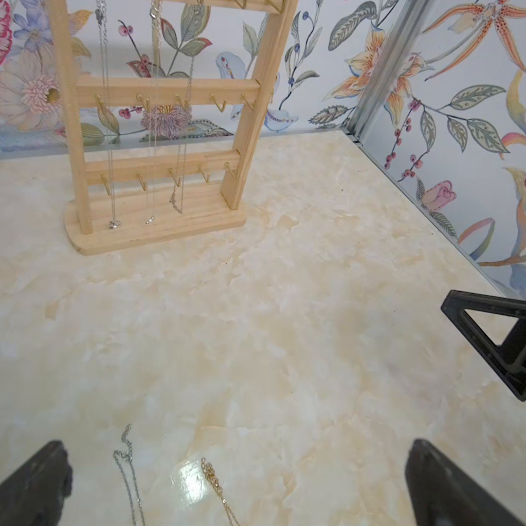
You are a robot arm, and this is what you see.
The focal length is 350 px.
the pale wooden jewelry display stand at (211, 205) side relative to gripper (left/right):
left
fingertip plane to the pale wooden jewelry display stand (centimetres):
43.4
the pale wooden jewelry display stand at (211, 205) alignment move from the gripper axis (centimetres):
4.1 to the left, then 7.0 down
